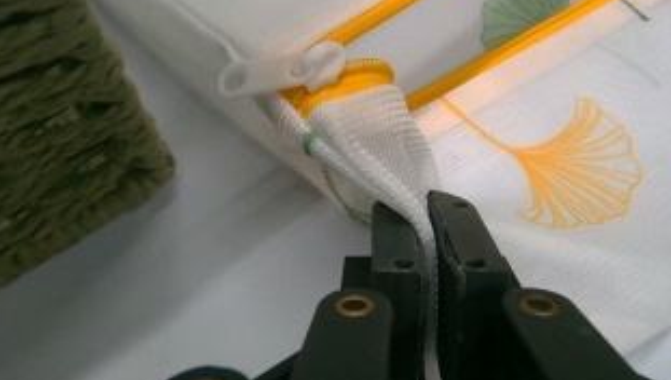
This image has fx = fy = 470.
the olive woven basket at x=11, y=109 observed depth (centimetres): 7.8
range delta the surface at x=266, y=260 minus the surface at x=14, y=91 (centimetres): 3.4
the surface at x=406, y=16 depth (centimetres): 14.9
